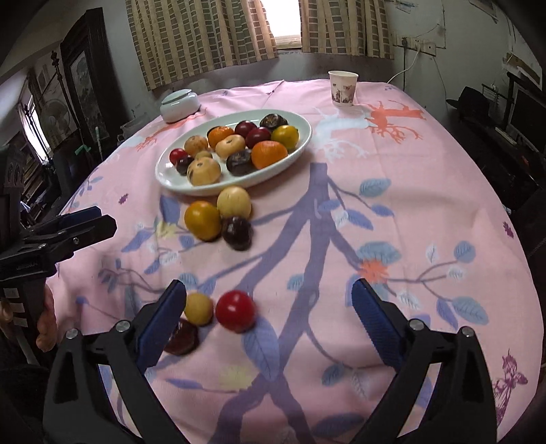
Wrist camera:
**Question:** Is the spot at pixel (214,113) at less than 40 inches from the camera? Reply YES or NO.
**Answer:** YES

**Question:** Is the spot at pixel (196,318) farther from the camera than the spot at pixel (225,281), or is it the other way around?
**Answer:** the spot at pixel (225,281)

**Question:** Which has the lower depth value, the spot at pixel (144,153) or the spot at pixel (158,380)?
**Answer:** the spot at pixel (158,380)

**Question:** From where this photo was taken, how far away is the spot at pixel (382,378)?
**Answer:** 3.9 inches

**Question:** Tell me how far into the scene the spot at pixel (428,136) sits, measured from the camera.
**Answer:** 10.8 inches

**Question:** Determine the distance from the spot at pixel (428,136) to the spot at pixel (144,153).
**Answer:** 24.6 inches

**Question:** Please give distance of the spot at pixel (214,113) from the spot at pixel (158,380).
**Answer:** 22.7 inches

